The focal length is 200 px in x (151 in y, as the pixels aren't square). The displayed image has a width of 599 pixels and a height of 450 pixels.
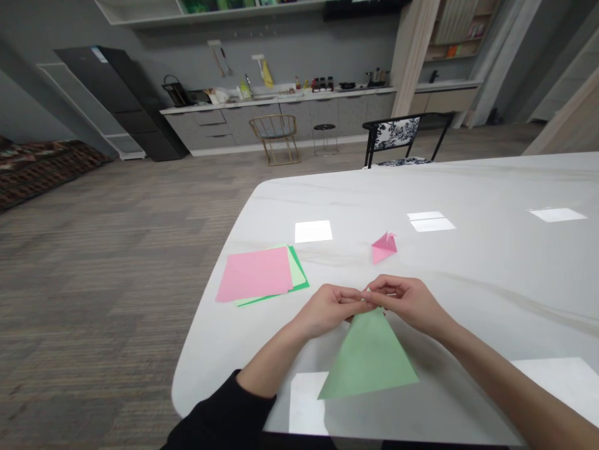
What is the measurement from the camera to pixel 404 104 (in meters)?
2.513

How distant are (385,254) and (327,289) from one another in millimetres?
206

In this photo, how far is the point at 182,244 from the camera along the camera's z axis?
1667 mm

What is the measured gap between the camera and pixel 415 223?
9.240ft

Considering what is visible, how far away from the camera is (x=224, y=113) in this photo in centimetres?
295.2

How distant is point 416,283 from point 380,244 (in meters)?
0.184

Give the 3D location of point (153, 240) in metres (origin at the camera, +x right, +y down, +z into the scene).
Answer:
(-1.195, 0.176, 1.750)

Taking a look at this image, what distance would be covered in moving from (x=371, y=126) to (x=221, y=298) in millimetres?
1317

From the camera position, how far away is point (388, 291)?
304 millimetres

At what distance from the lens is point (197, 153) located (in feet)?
11.563

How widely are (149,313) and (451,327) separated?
4.922ft

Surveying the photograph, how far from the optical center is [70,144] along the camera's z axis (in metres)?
3.676

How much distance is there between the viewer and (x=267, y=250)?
19.71 inches

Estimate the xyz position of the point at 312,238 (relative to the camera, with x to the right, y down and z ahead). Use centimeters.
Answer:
(3.8, 4.7, 52.5)

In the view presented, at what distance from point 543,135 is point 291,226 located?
2.914 meters

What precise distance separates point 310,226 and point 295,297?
9.84 inches

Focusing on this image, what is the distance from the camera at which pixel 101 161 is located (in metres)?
3.733

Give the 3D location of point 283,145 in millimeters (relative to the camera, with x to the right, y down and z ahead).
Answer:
(-194, -1360, 2616)
